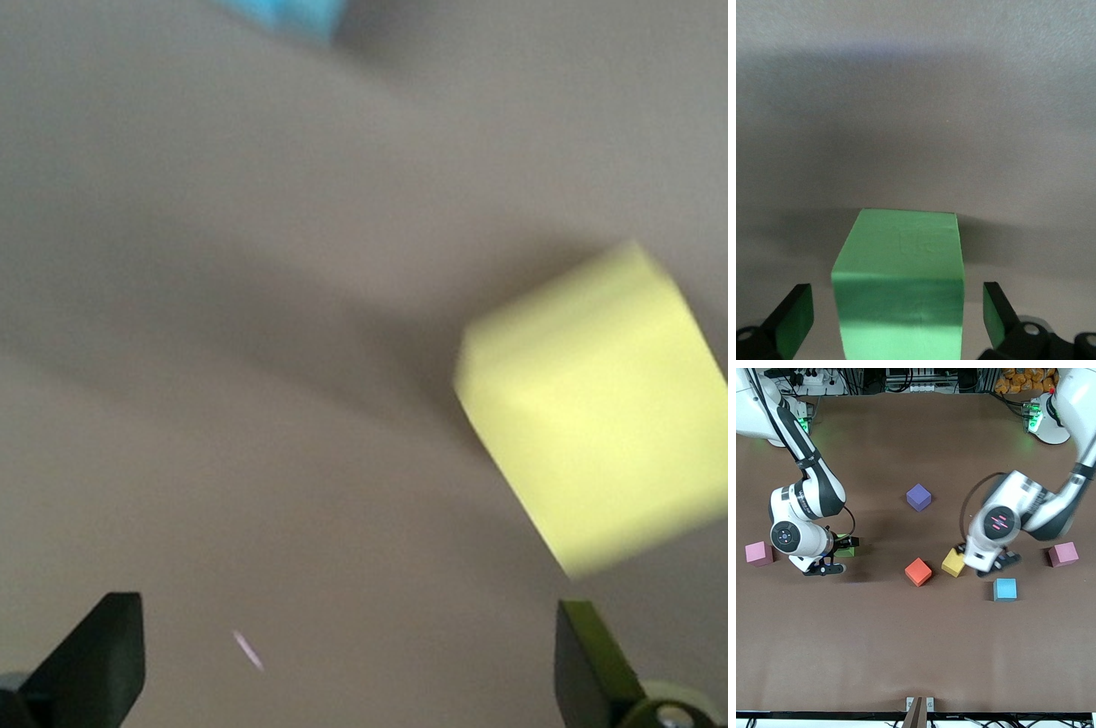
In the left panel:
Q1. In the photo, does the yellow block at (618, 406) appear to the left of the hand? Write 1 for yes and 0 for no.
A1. 0

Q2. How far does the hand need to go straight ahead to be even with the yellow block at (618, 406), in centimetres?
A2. 2.4 cm.

